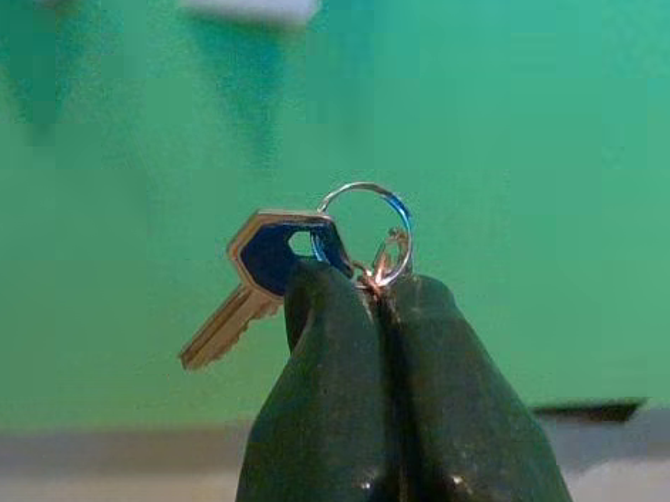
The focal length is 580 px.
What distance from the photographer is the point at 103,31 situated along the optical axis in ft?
0.689

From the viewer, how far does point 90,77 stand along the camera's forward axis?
0.711 feet

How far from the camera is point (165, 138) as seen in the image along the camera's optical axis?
9.05 inches

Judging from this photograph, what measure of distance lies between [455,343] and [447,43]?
0.182 metres

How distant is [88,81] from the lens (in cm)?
21.7

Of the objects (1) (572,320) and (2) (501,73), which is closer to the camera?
(2) (501,73)

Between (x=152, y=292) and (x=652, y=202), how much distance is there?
0.755 ft

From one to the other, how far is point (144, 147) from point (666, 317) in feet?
0.862

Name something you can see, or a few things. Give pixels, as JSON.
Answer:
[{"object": "silver ring", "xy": [406, 211]}]

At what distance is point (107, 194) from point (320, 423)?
0.203m

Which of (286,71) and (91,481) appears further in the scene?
(91,481)

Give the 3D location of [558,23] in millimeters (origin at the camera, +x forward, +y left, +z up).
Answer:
(227, -88, 90)

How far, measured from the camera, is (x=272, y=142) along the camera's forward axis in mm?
235

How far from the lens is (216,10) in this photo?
209 mm

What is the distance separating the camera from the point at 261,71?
8.75 inches

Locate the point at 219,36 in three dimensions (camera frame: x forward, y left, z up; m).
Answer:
(0.215, 0.043, 0.080)

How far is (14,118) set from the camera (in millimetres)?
221

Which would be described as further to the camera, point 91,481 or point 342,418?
point 91,481
